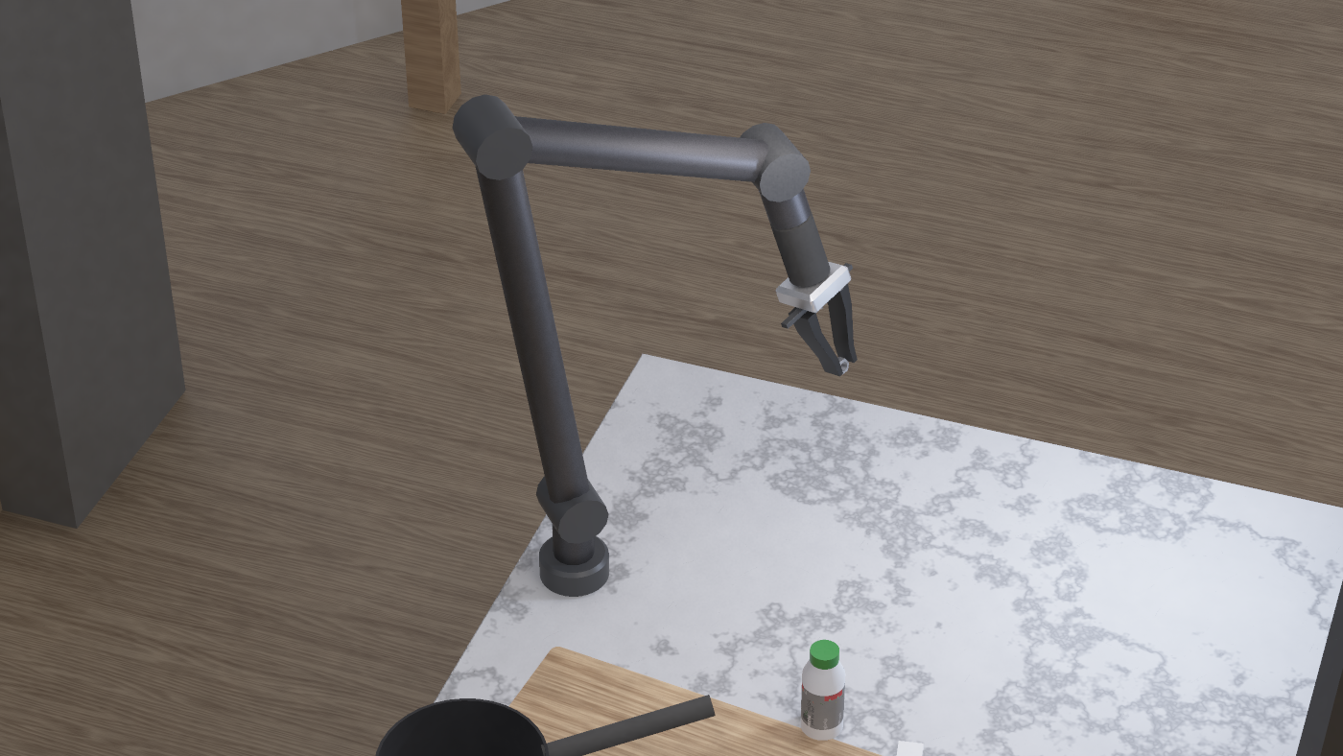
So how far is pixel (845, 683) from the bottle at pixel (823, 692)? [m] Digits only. 0.11
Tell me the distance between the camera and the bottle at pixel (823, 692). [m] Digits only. 2.92
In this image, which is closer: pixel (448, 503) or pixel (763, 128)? pixel (763, 128)
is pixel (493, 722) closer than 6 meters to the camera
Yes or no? Yes.
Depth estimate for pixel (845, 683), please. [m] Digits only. 3.03
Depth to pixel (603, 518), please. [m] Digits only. 3.08
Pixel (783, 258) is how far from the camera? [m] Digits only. 3.05
